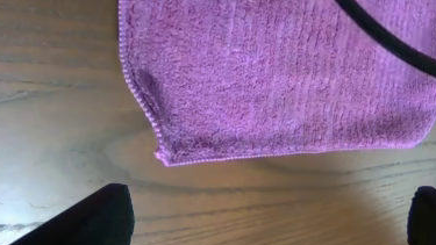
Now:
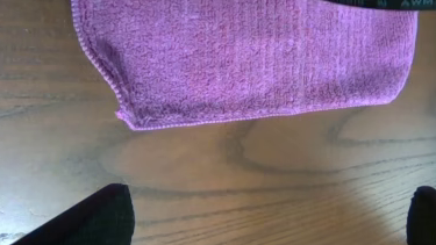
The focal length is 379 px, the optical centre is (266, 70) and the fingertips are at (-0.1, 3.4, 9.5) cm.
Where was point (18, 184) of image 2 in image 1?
[18, 174]
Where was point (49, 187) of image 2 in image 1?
[51, 178]
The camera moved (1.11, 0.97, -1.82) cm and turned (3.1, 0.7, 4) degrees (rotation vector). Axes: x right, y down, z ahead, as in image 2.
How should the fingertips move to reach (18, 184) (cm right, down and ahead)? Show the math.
Match in image 1: (18, 174)
Lens distortion: small
Corrected for the turn = (18, 174) rotated by (-3.1, -0.7, -4) degrees = (16, 215)
Shift in y = 215 - 184 = 31 px
Pixels from centre = 215 - 70 = 145 px
Depth = (focal length * move down - pixels from centre * move ahead) / shift = (379 * 0.97 - 145 * (-1.82)) / 31 = (367.63 - (-263.9)) / 31 = 631.53 / 31 = 20.4 cm
Right of the camera ≈ -13.6 cm
Down from the camera ≈ 6.2 cm
From the fingertips = (right, down, depth) - fingertips = (-13.6, 6.2, 20.4) - (-0.1, 3.4, 9.5) = (-13.5, 2.8, 10.9) cm
Would the fingertips close on that exact spot? no
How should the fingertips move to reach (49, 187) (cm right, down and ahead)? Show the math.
Match in image 1: (51, 178)
Lens distortion: small
Corrected for the turn = (51, 178) rotated by (-3.1, -0.7, -4) degrees = (50, 217)
Shift in y = 217 - 187 = 30 px
Pixels from centre = 217 - 70 = 147 px
Depth = (focal length * move down - pixels from centre * move ahead) / shift = (379 * 0.97 - 147 * (-1.82)) / 30 = (367.63 - (-267.54)) / 30 = 635.17 / 30 = 21.2 cm
Right of the camera ≈ -12.3 cm
Down from the camera ≈ 6.6 cm
From the fingertips = (right, down, depth) - fingertips = (-12.3, 6.6, 21.2) - (-0.1, 3.4, 9.5) = (-12.2, 3.2, 11.7) cm
Would the fingertips close on that exact spot? no
